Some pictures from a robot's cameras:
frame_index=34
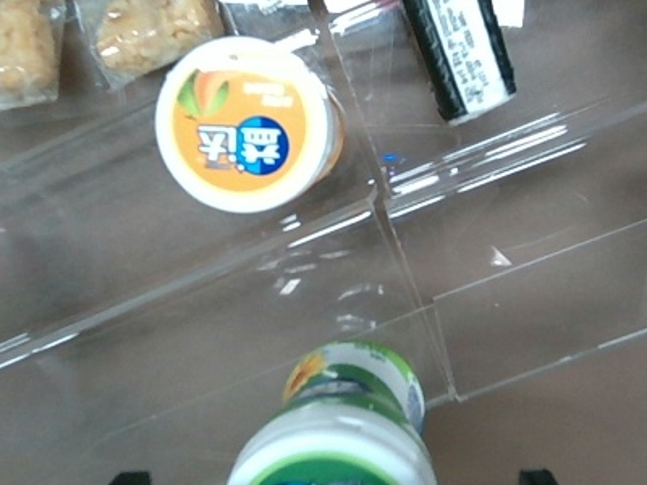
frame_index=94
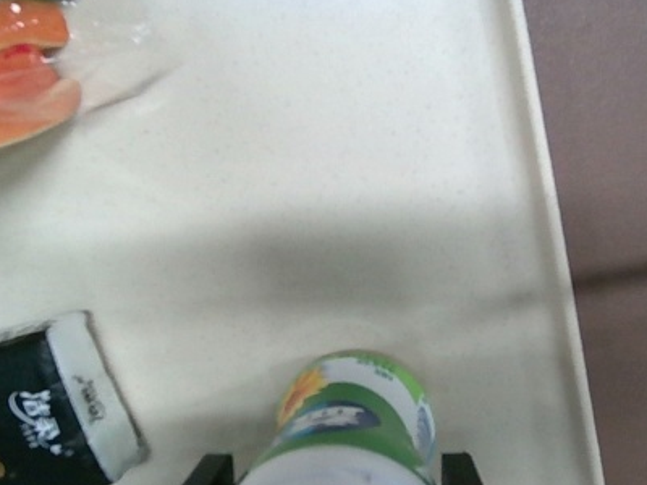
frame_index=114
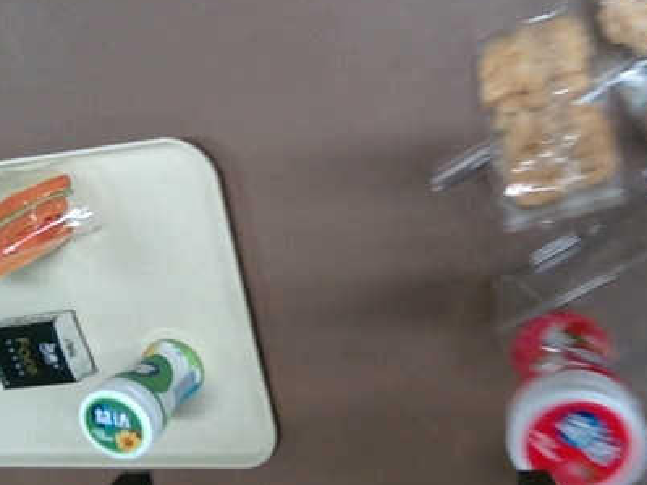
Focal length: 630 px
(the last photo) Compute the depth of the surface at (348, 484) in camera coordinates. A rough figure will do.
about 50 cm

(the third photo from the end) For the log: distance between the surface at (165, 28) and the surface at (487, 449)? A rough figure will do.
about 30 cm

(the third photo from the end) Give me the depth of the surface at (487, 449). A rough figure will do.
about 38 cm

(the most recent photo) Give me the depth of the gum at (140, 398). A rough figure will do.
about 42 cm

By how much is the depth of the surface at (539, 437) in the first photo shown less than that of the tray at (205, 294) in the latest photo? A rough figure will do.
10 cm

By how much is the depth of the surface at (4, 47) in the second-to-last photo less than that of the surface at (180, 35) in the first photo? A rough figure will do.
14 cm

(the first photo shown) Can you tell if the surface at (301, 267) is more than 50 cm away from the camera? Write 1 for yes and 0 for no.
0

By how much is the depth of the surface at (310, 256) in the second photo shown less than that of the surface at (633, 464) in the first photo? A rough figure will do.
17 cm

